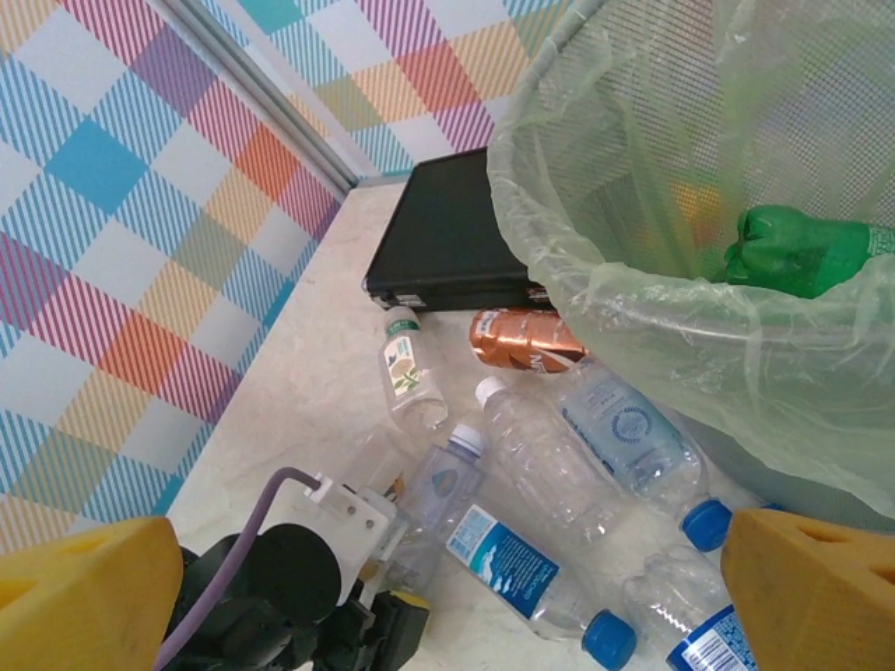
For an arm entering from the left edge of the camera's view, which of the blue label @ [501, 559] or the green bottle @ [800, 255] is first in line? the blue label
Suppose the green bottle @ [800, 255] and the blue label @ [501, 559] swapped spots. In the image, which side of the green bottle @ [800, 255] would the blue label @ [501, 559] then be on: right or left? right
